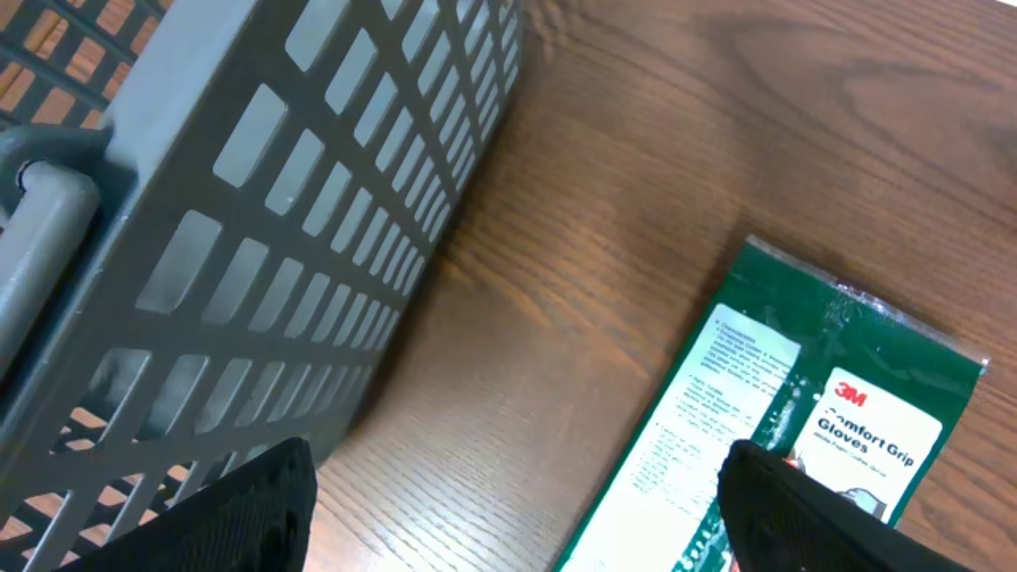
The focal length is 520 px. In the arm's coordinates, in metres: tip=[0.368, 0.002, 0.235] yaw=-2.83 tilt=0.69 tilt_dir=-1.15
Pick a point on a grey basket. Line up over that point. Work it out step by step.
Grey basket: pixel (305, 112)
Where the gripper would land: (543, 427)
Gap right in the image ≈ -0.065 m
Gap up in the image ≈ 0.097 m
Image right, in the arm's axes = (cos(yaw), sin(yaw)) = (cos(-2.83), sin(-2.83)) = (-0.952, -0.307)
Image up, in the arm's axes = (-sin(yaw), cos(yaw)) = (0.307, -0.952)
Move = gap right × image right + gap up × image up = -0.065 × (-0.952, -0.307) + 0.097 × (0.307, -0.952) = (0.092, -0.072) m
Target = tip + move = (0.368, 0.002) + (0.092, -0.072) = (0.460, -0.070) m
Length of the move = √(0.092² + (-0.072)²) = 0.117 m
Lined up before moving (within 0.02 m)? 0.117 ≥ 0.02, so no
